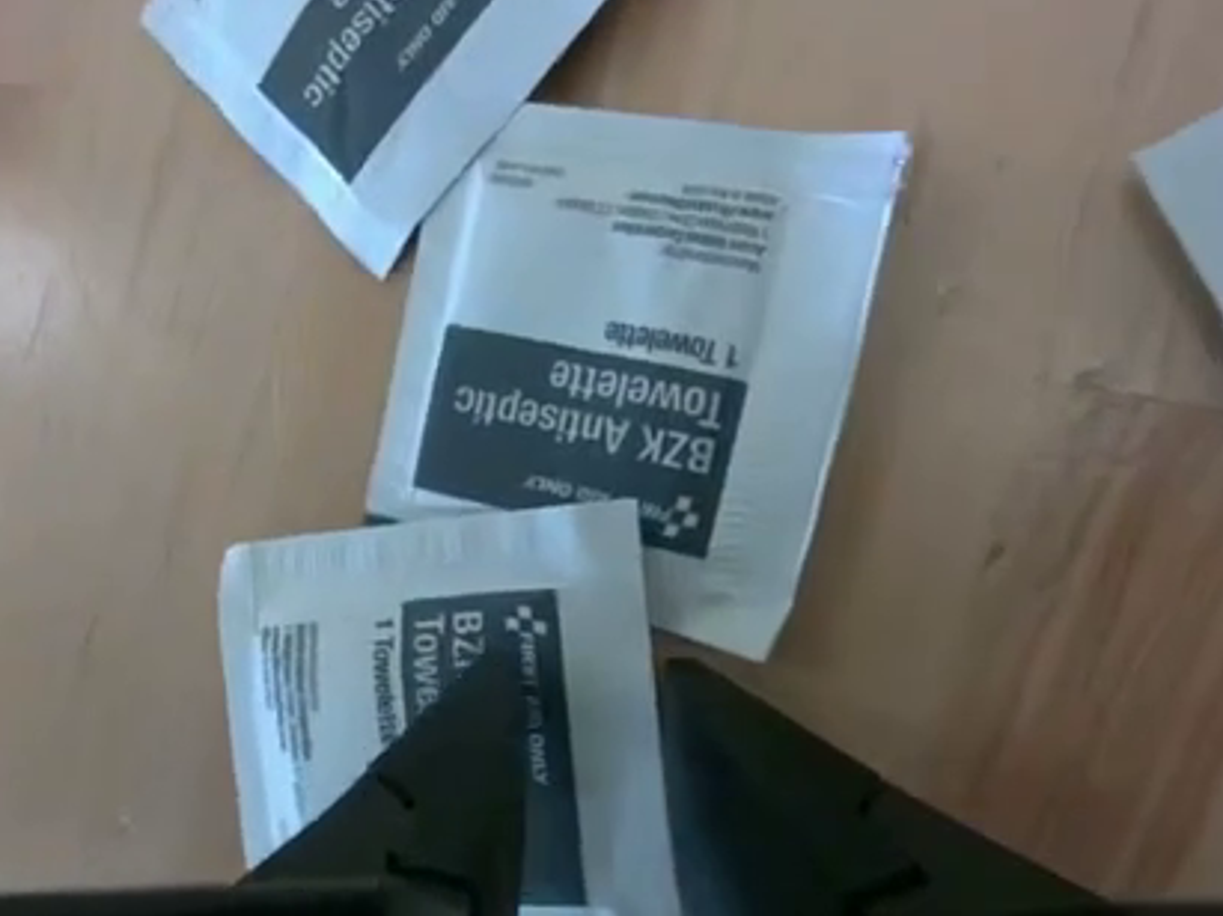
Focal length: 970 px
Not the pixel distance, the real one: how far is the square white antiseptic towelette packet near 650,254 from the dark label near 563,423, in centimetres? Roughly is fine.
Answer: The straight-line distance between the square white antiseptic towelette packet near 650,254 and the dark label near 563,423 is 2 centimetres.
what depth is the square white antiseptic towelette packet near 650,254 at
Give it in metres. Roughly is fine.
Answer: The square white antiseptic towelette packet near 650,254 is at a depth of 0.10 metres.
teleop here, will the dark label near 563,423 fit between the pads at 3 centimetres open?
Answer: yes
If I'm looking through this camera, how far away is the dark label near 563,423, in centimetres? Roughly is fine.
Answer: From where the picture was taken, the dark label near 563,423 is about 10 centimetres away.
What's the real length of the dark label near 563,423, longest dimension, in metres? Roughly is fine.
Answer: Measured end to end, the dark label near 563,423 is approximately 0.03 metres.
